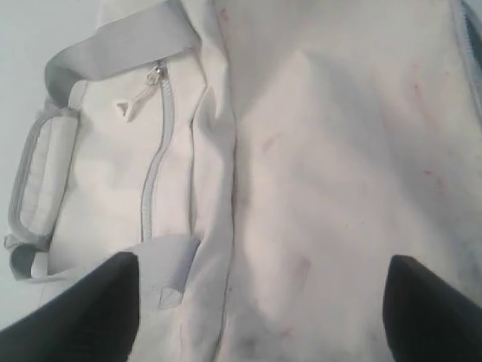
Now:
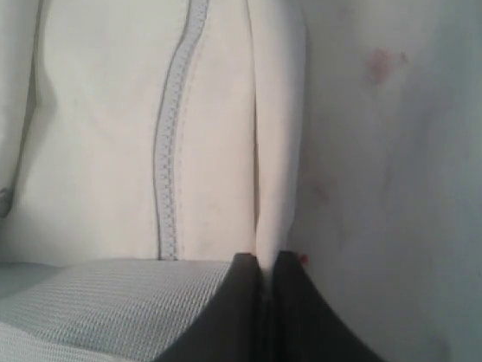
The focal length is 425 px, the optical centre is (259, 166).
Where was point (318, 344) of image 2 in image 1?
on the gripper
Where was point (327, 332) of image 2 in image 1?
on the gripper
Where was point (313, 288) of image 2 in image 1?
on the gripper
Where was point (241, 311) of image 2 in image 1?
on the gripper
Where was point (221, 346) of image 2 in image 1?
on the gripper
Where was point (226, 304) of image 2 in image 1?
on the gripper
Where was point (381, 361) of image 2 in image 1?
on the gripper
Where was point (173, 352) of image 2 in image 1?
on the gripper
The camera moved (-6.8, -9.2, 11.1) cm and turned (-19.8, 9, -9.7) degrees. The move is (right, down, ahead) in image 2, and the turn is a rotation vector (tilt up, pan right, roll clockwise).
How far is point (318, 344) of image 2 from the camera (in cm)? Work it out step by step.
Same point in image 1: it moves with the camera, so can't triangulate
Depth by eye ~ 7.4 cm
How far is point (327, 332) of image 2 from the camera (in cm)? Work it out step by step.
Same point in image 1: it moves with the camera, so can't triangulate
Depth by eye ~ 7.8 cm
